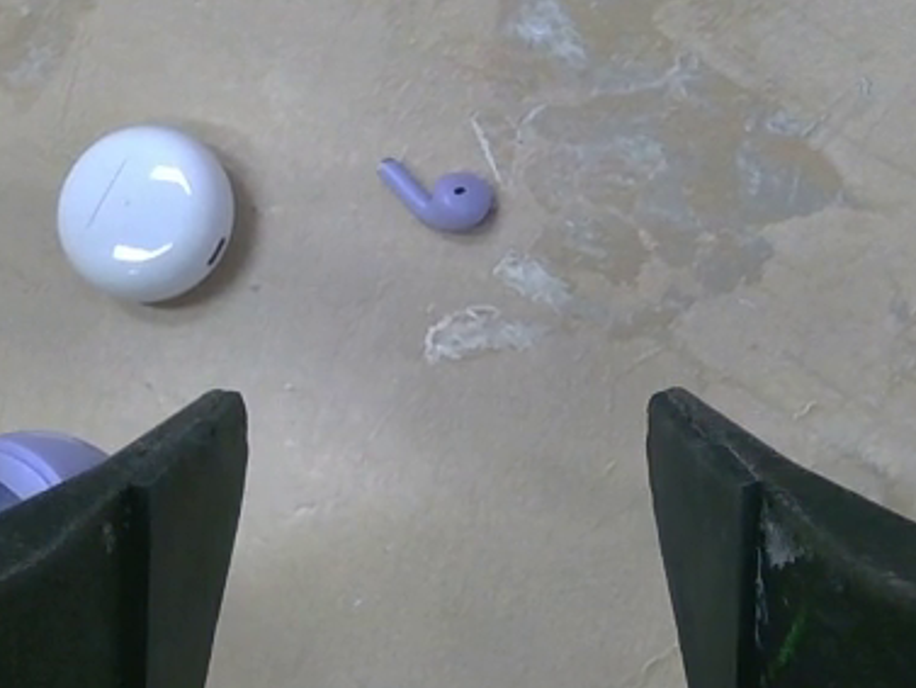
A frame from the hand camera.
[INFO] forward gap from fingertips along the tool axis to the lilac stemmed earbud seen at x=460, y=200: 9.9 centimeters
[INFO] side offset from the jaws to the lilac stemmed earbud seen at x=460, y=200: 0.4 centimeters to the right
